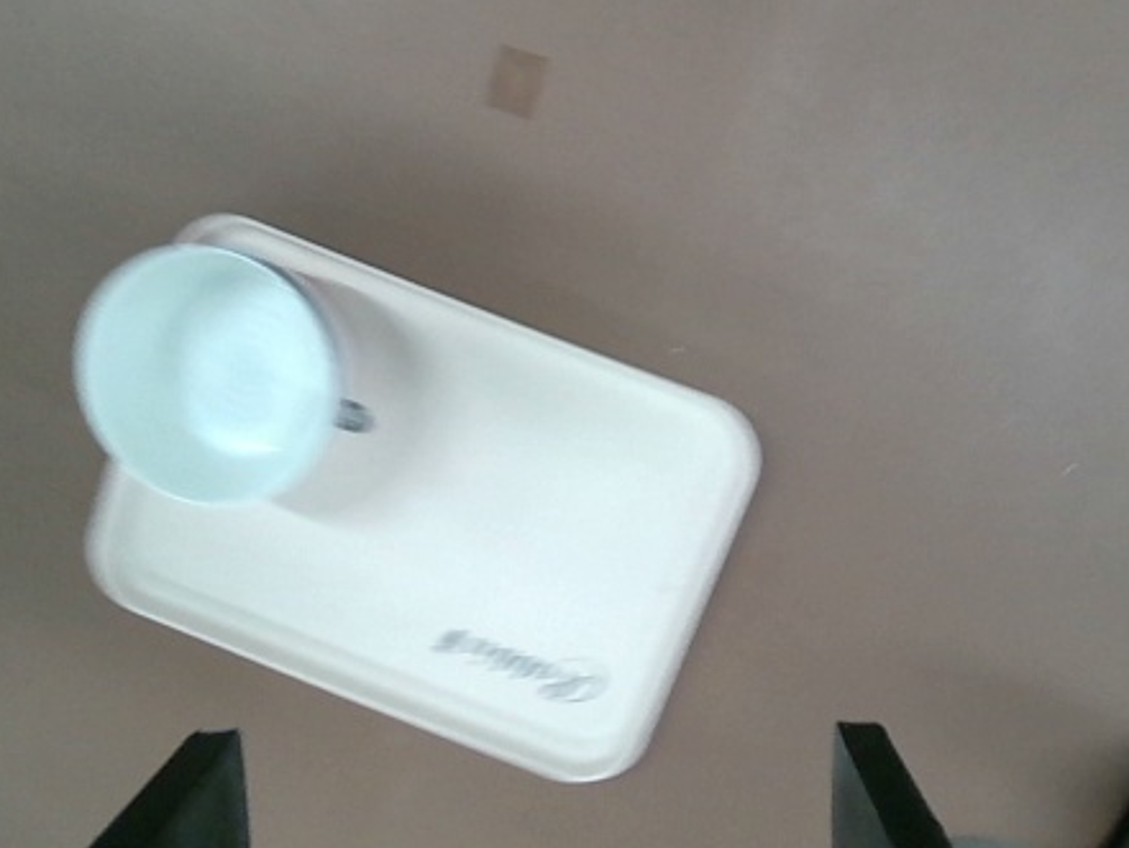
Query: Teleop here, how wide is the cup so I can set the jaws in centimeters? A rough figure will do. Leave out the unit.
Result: 12
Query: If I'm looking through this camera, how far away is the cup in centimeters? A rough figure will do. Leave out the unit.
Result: 48
